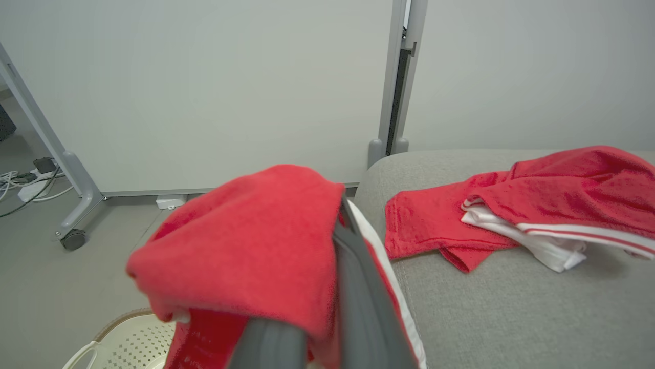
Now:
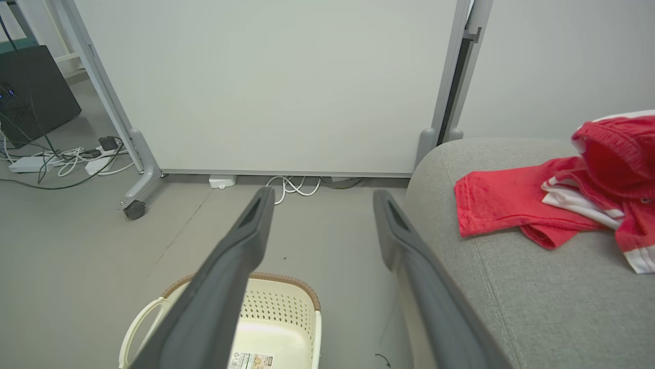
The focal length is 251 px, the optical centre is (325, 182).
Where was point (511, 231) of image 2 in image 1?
[432, 253]
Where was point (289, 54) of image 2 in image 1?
[228, 69]
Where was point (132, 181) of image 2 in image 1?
[71, 206]
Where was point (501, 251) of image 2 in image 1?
[421, 275]
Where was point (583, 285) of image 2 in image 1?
[493, 308]
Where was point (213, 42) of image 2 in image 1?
[145, 59]
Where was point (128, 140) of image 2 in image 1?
[63, 163]
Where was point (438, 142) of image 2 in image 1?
[386, 152]
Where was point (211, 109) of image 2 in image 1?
[150, 128]
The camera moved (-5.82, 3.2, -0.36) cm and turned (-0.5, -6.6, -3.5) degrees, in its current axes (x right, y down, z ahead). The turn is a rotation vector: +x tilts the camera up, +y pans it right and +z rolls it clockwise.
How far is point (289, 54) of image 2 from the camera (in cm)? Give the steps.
In image 1: (228, 69)
Lens distortion: small
Without the rotation = (228, 69) rotated by (0.5, 6.6, 3.5) degrees = (266, 66)
Disparity in x = 266 − 289 = -23 px
Pixels from centre = 266 − 325 = -59 px
Depth = (focal length × move right − pixels from centre × move ahead) / disparity = (251 × (-5.82) − (-59) × (-0.36)) / (-23) = (-1460.82 − 21.24) / (-23) = -1482.06 / (-23) = 64.4 cm
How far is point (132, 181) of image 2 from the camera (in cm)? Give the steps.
In image 1: (71, 206)
Lens distortion: too large to triangulate
Estimated depth ≈ 100.1 cm
